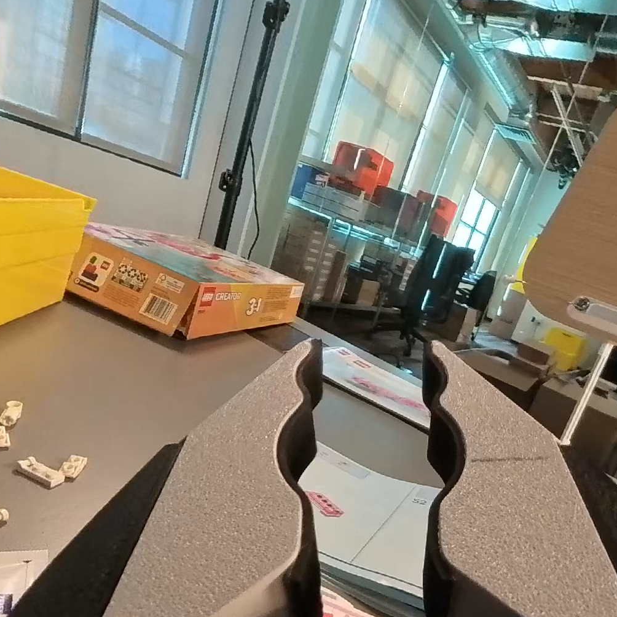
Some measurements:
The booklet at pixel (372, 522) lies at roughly 28 centimetres from the camera.
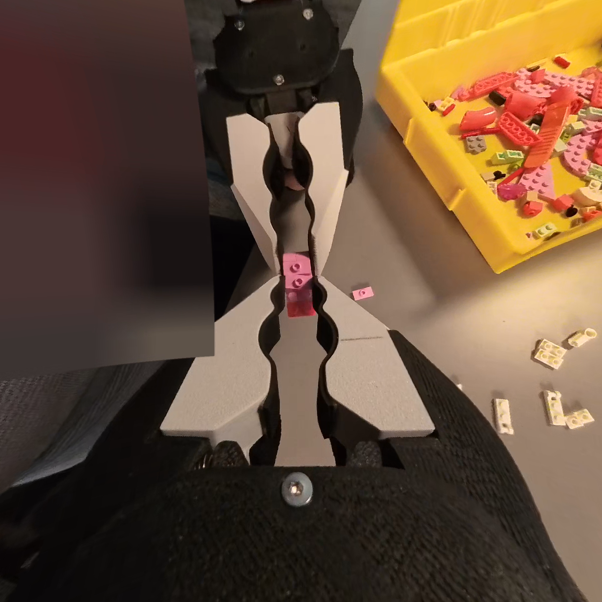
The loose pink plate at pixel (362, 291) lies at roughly 22 centimetres from the camera.
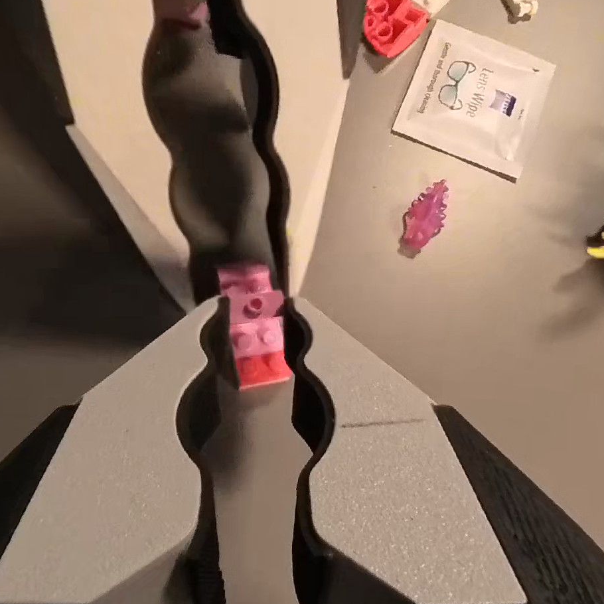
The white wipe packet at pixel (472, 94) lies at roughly 22 centimetres from the camera.
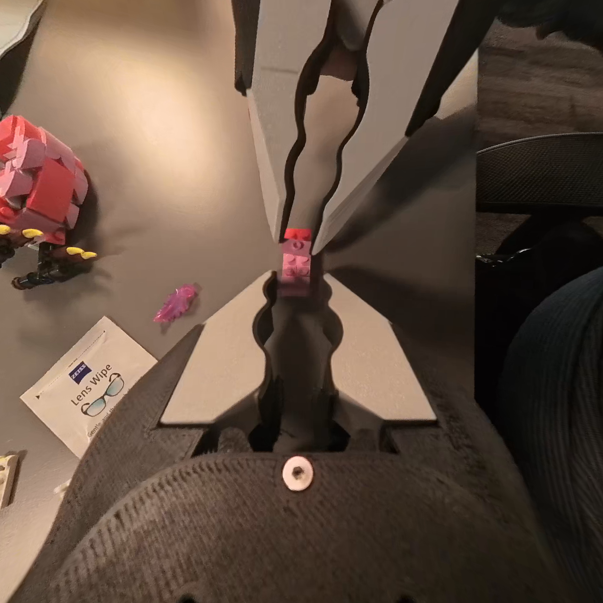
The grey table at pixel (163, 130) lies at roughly 18 centimetres from the camera.
